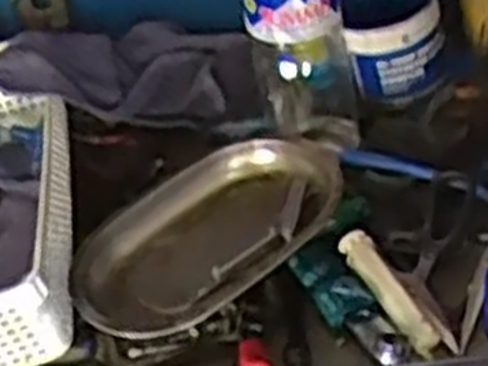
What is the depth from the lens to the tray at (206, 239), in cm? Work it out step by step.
Opposite edges: (82, 318), (328, 150)
Physical size across the line of sight ≈ 23.2 cm
Size in the image = √((328 - 82)² + (318 - 150)²) = 298 px
Focal length ≈ 1080 px
Depth = focal length · physical size / size in the image = 1080 · 23.2 / 298 = 84.1 cm
